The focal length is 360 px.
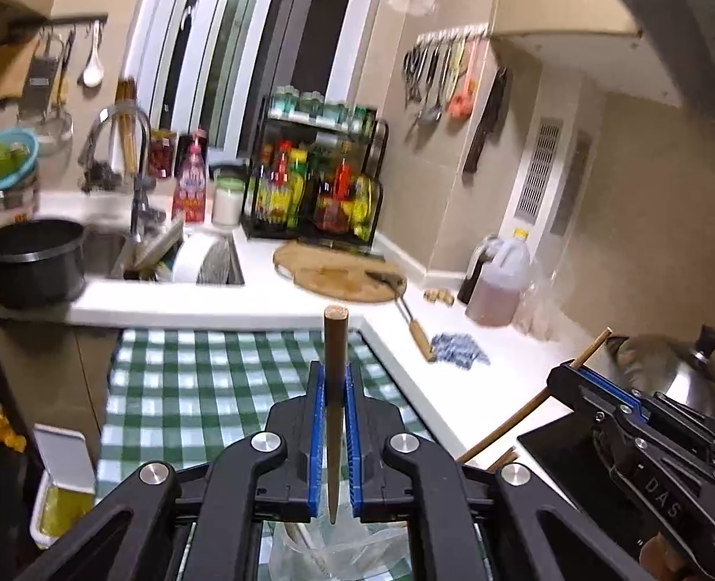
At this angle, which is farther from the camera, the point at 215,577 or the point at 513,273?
the point at 513,273

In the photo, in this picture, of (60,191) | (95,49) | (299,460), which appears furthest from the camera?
(60,191)

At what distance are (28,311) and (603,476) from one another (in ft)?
3.36

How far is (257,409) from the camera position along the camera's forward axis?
505 millimetres

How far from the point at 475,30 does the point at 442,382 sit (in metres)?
0.83

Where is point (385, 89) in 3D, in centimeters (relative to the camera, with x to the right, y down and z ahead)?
(10.5, -68.7, 110.1)

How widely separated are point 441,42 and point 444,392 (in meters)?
0.90

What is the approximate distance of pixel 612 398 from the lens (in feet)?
0.43

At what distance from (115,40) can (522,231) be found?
1255 millimetres

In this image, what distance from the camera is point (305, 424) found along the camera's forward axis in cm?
8.9

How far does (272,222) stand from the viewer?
3.305ft

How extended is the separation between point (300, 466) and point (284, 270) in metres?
0.79

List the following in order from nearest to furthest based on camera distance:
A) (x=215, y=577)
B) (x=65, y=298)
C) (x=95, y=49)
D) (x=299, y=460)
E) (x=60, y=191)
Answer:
(x=215, y=577), (x=299, y=460), (x=65, y=298), (x=95, y=49), (x=60, y=191)

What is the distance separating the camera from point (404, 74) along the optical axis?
39.17 inches

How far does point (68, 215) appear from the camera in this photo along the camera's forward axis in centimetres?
82.8

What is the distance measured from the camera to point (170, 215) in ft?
3.17

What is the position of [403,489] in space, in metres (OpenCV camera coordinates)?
(0.010, 0.043, 0.070)

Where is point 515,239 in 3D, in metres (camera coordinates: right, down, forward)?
(0.377, -0.119, 0.794)

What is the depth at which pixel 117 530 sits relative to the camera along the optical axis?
4.8 centimetres

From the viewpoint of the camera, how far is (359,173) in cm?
111.9

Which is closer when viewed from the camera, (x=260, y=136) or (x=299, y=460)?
(x=299, y=460)

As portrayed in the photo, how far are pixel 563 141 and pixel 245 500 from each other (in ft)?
3.22
